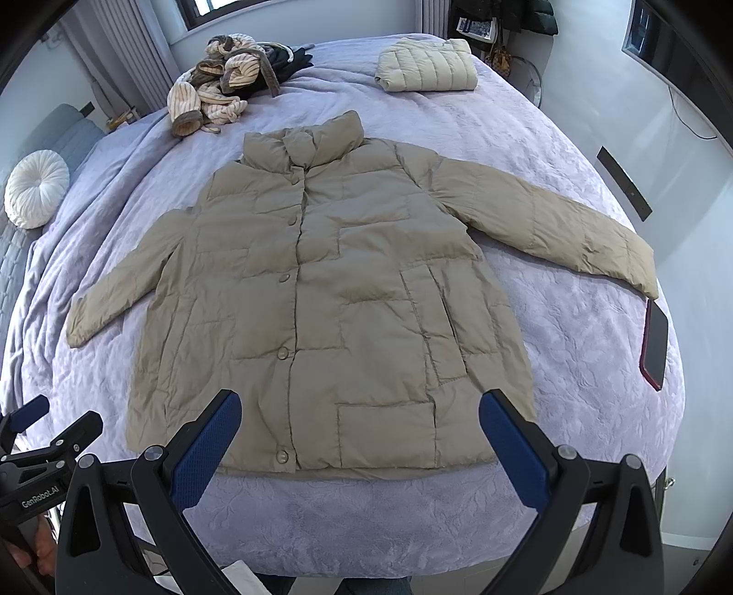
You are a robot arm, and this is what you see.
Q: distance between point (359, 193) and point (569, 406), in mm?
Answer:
Approximately 440 mm
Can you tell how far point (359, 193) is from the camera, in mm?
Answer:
Approximately 423 mm
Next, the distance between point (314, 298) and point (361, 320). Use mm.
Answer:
Approximately 69 mm
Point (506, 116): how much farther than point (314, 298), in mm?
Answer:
Approximately 143 mm
